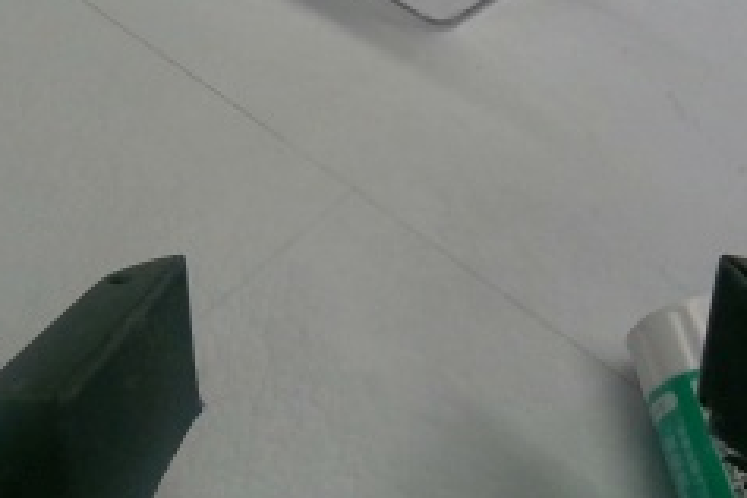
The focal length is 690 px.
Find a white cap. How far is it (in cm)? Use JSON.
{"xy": [669, 332], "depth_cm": 13.1}
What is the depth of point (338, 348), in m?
0.157
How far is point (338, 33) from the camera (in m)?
0.223
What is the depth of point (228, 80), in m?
0.211
